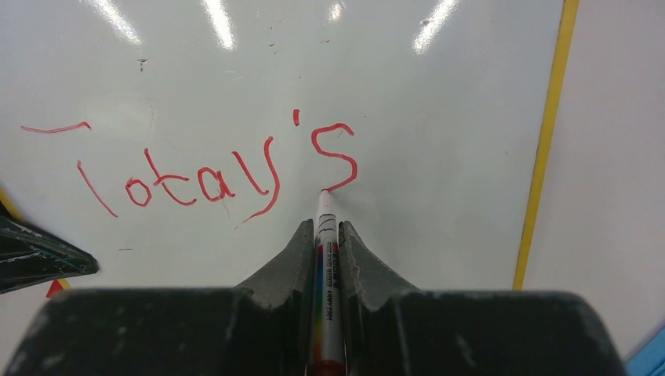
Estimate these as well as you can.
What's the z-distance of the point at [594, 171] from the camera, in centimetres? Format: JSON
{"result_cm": 19.4}
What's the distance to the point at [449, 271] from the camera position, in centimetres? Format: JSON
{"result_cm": 24.3}
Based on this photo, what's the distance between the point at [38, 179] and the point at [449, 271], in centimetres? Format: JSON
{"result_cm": 29.6}
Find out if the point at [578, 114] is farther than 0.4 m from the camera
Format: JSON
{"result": false}
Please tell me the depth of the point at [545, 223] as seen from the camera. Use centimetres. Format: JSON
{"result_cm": 21.5}
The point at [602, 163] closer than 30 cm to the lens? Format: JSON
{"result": true}
